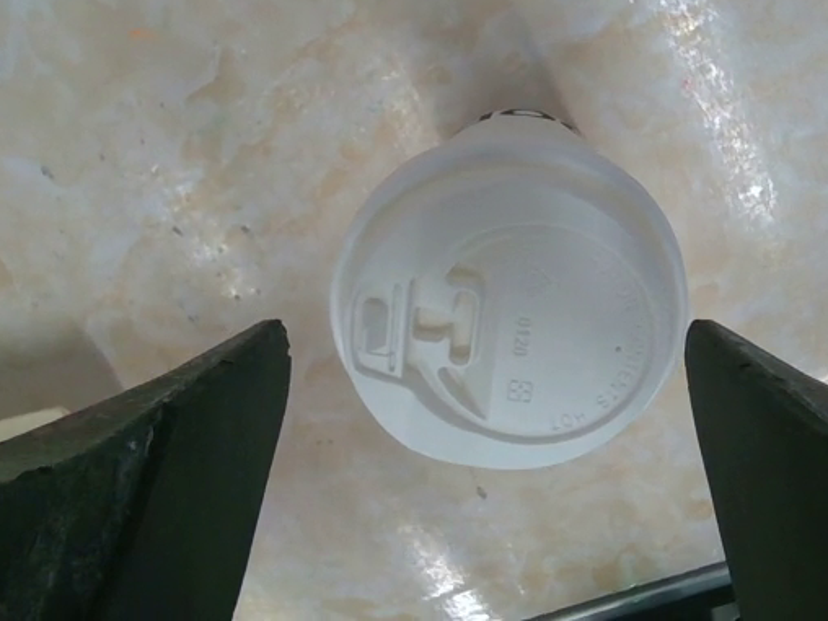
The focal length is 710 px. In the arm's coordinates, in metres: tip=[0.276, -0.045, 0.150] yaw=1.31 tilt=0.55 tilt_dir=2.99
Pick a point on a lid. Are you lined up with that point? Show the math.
Lid: at (512, 287)
Spot straight below the gripper: (493, 298)
Offset right in the image ≈ 0.004 m
Offset up in the image ≈ 0.003 m
Image right, in the arm's axes = (cos(yaw), sin(yaw)) = (cos(1.31), sin(1.31)) = (0.258, 0.966)
Image up, in the arm's axes = (-sin(yaw), cos(yaw)) = (-0.966, 0.258)
Move = offset right · image right + offset up · image up = 0.004 · (0.258, 0.966) + 0.003 · (-0.966, 0.258) = (-0.002, 0.005) m
Goal = tip + move = (0.276, -0.045) + (-0.002, 0.005) = (0.274, -0.040) m
Length of the move = √((-0.002)² + 0.005²) = 0.005 m
Lined up (within 0.02 m)? 0.005 < 0.02, so yes
